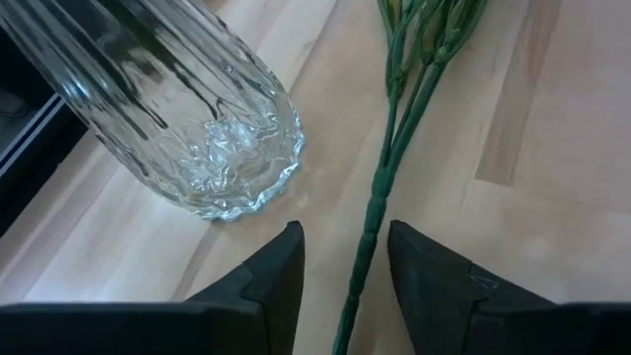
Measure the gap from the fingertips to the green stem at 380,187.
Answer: 0.9 inches.
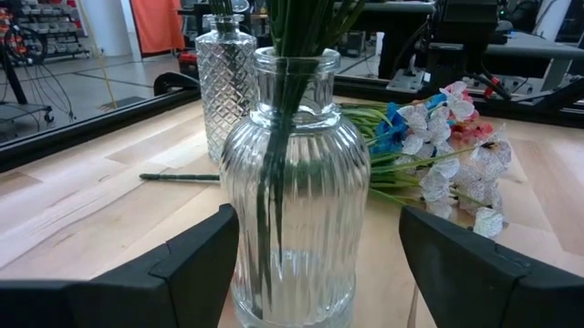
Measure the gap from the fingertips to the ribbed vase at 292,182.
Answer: 1.2 inches.
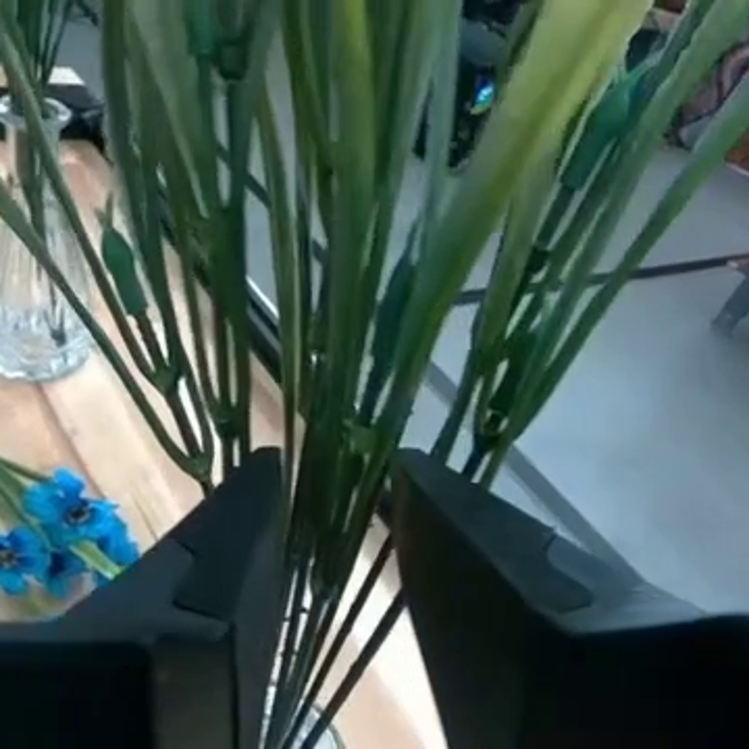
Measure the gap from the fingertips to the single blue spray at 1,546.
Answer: 7.9 inches.
